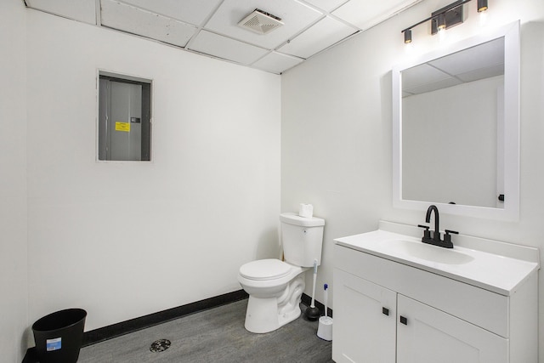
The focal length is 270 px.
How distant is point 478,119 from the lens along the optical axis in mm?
1495

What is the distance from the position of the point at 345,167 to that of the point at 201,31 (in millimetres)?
1571

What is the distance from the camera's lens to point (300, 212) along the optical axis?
251 cm

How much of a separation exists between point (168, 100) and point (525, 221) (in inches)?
100

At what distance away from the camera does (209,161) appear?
2.54 metres

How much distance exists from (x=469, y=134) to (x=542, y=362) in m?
1.17

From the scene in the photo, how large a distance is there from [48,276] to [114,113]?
1296 millimetres

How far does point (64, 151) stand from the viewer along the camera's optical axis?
1.91 metres

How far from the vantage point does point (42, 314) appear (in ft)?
6.08

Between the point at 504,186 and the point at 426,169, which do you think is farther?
the point at 426,169

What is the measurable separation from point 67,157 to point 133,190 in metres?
0.49

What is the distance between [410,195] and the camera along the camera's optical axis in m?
1.79

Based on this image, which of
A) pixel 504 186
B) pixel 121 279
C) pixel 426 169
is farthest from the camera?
pixel 121 279

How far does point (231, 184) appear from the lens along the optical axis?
8.80 ft

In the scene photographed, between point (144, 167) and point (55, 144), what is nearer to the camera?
point (55, 144)

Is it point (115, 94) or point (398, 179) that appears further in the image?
point (115, 94)

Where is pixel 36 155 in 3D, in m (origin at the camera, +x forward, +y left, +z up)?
(1.82, 1.61, 0.18)

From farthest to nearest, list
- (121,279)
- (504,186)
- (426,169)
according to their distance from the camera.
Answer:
(121,279)
(426,169)
(504,186)

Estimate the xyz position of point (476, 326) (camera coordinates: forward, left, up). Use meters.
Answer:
(1.08, -0.83, -0.59)

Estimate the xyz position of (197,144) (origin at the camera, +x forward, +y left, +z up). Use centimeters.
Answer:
(248, 69, 34)

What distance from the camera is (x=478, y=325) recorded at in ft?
3.51

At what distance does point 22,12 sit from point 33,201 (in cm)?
123

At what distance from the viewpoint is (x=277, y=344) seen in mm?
1996
